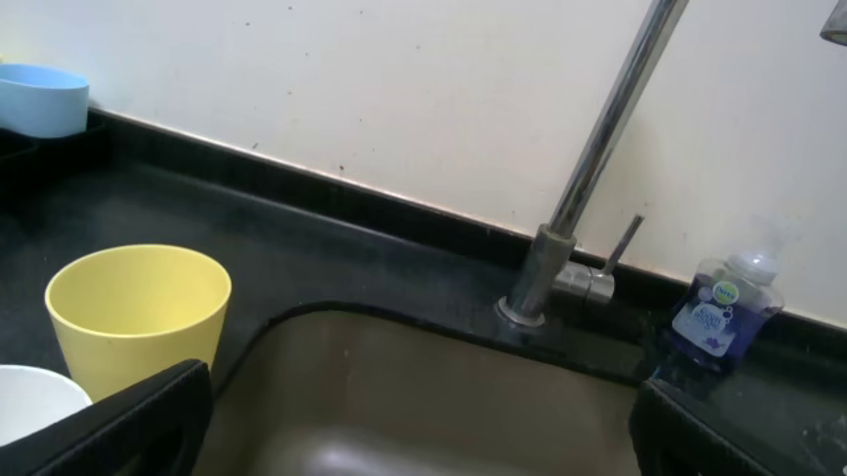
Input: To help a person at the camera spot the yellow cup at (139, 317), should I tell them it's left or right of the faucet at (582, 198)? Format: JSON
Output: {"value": "left"}
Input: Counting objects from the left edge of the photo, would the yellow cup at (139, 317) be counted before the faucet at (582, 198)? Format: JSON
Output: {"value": "yes"}
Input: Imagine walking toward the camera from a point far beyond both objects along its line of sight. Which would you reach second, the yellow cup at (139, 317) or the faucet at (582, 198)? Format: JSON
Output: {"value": "the yellow cup"}
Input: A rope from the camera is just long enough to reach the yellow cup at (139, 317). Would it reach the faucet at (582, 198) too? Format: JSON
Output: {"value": "no"}
